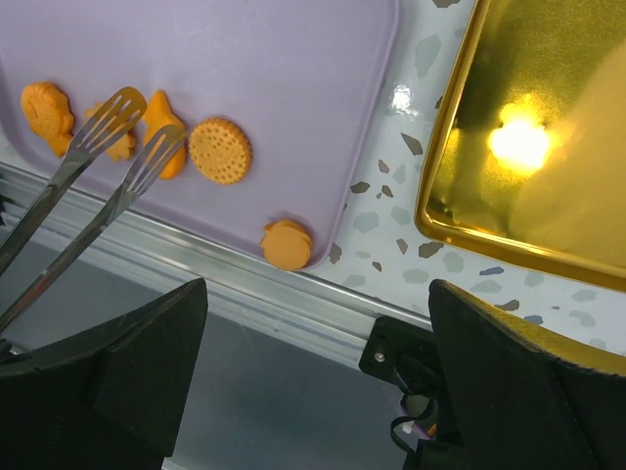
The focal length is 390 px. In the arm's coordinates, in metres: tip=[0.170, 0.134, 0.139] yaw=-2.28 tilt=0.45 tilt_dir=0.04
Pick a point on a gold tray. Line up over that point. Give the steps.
Gold tray: at (528, 147)
Where the gripper would land: (381, 167)
Error right in the picture ≈ 0.085 m
Error up in the picture ≈ 0.024 m
Picture right, in the arm's axes = (cos(yaw), sin(yaw)) = (cos(-2.28), sin(-2.28)) = (-0.651, -0.759)
Picture up, in the arm's axes = (-sin(yaw), cos(yaw)) = (0.759, -0.651)
Move = error right · picture right + error up · picture up = 0.085 · (-0.651, -0.759) + 0.024 · (0.759, -0.651) = (-0.037, -0.080) m
Goal = tip + move = (0.170, 0.134) + (-0.037, -0.080) = (0.133, 0.054) m
Length of the move = √((-0.037)² + (-0.080)²) = 0.088 m
Lined up before moving (within 0.02 m)? 0.088 ≥ 0.02, so no
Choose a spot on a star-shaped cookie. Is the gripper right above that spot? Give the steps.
Star-shaped cookie: at (123, 148)
Where the gripper would land: (381, 167)
Error right in the picture ≈ -0.199 m
Error up in the picture ≈ -0.003 m
Picture right, in the arm's axes = (cos(yaw), sin(yaw)) = (cos(-2.28), sin(-2.28)) = (-0.651, -0.759)
Picture up, in the arm's axes = (-sin(yaw), cos(yaw)) = (0.759, -0.651)
Move = error right · picture right + error up · picture up = -0.199 · (-0.651, -0.759) + (-0.003) · (0.759, -0.651) = (0.127, 0.153) m
Goal = tip + move = (0.170, 0.134) + (0.127, 0.153) = (0.297, 0.287) m
Length of the move = √(0.127² + 0.153²) = 0.199 m
Lined up (within 0.02 m)? 0.199 ≥ 0.02, so no
